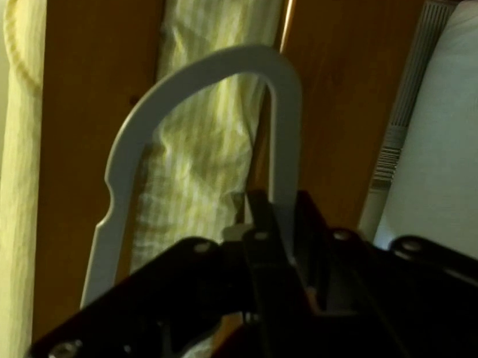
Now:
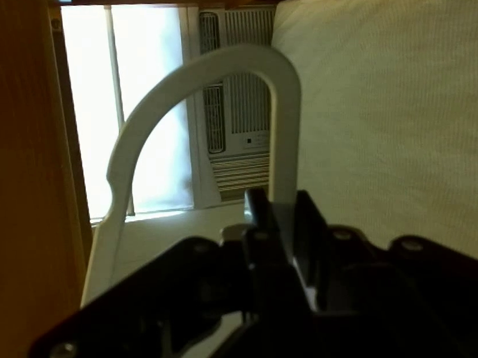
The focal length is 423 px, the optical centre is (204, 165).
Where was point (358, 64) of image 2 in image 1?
out of view
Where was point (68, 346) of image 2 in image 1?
on the gripper
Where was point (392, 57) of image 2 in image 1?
out of view
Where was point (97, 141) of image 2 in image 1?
hidden
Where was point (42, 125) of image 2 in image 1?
[395, 66]
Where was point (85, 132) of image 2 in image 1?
hidden
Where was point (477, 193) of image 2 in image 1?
out of view
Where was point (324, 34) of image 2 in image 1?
out of view
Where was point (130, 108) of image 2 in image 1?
hidden
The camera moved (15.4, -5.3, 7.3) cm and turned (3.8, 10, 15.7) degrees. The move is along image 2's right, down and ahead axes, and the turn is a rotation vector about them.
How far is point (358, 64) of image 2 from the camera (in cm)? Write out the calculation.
Same point in image 1: out of view, so can't triangulate
Depth ~ 91.1 cm
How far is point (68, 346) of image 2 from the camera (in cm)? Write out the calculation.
Same point in image 1: it moves with the camera, so can't triangulate
Depth ~ 8.4 cm
